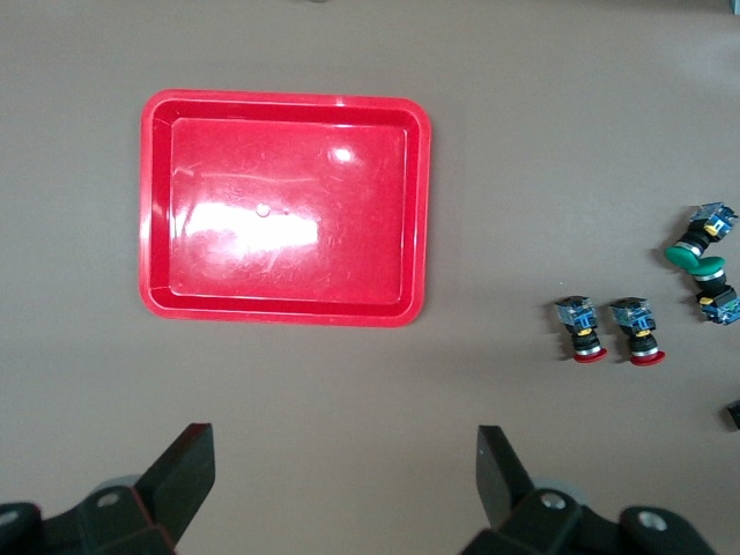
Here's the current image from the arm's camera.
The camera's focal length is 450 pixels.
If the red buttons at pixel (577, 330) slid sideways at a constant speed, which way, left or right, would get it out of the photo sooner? right
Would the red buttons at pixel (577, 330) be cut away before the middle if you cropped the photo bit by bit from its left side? no
